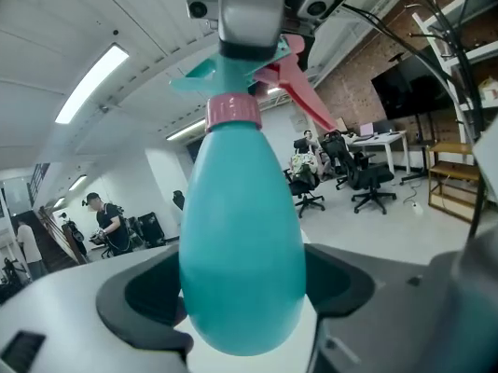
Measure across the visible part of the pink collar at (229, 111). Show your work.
Real size ≈ 2.8 cm
Endpoints: (207, 113), (259, 109)
Apparent size = √((259 − 207)² + (113 − 109)²) = 52 px
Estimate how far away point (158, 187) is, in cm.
326.6
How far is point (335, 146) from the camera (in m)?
2.328
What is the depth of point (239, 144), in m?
0.067
